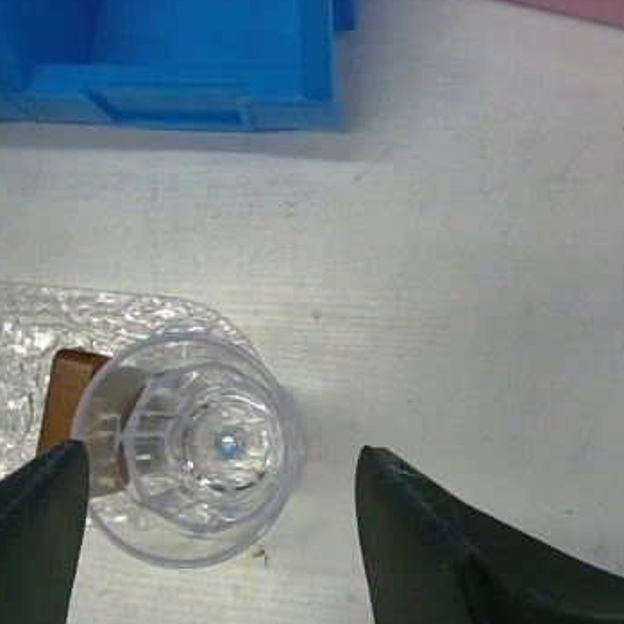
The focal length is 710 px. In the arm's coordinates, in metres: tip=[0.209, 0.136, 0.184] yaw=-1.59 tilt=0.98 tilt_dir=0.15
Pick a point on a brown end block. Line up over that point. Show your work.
Brown end block: pixel (75, 365)
Spot straight below the gripper: (321, 447)
Gap right in the image: about -0.085 m
Gap up in the image: about 0.031 m
Image right, in the arm's axes = (cos(yaw), sin(yaw)) = (cos(-1.59), sin(-1.59)) = (-0.019, -1.000)
Image up, in the arm's axes = (-sin(yaw), cos(yaw)) = (1.000, -0.019)
Move = gap right * image right + gap up * image up = -0.085 * (-0.019, -1.000) + 0.031 * (1.000, -0.019) = (0.033, 0.084) m
New position = tip + move = (0.209, 0.136) + (0.033, 0.084) = (0.242, 0.220) m
Distance to move = sqrt(0.033^2 + 0.084^2) = 0.090 m
Lined up before moving (within 0.02 m)? 0.090 >= 0.02, so no
